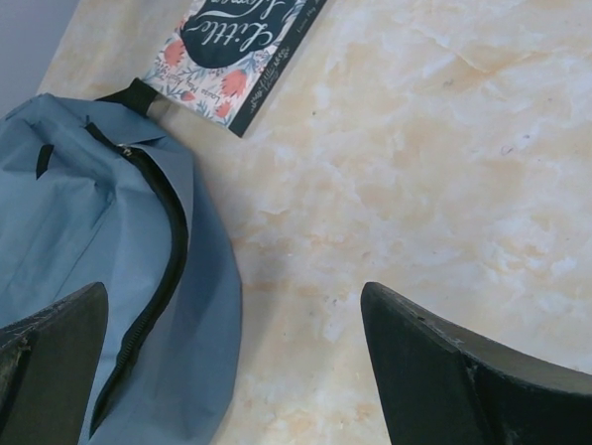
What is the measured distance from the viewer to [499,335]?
0.857ft

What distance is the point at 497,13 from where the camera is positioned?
1.038ft

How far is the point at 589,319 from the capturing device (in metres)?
0.247

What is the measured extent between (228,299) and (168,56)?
25.3cm

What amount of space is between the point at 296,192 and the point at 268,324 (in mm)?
106

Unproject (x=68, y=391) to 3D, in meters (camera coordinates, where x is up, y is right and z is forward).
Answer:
(-0.045, -0.060, 0.106)

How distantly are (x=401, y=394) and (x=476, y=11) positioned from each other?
11.92 inches

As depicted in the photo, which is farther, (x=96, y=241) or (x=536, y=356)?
(x=96, y=241)

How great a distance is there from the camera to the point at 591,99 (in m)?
0.276

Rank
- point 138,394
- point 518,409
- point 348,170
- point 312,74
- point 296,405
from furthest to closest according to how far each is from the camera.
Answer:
point 312,74 → point 348,170 → point 296,405 → point 138,394 → point 518,409

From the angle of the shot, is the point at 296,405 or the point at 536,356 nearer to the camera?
the point at 536,356

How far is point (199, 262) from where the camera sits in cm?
33.4

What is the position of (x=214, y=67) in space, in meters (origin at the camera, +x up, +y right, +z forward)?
(0.143, -0.076, 0.392)

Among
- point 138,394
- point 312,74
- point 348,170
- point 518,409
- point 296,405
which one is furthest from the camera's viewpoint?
point 312,74

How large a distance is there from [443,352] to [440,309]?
196 millimetres

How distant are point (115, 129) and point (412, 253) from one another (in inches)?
11.53

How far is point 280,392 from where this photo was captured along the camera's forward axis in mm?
307

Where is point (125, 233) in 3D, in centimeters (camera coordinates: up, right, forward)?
(-0.8, -12.3, 29.6)

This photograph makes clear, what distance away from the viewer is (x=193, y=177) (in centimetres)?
38.4

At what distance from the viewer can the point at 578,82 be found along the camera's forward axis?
28.2 centimetres

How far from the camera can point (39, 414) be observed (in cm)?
8.9

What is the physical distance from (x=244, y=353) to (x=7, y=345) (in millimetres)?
259

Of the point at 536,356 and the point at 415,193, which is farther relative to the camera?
the point at 415,193
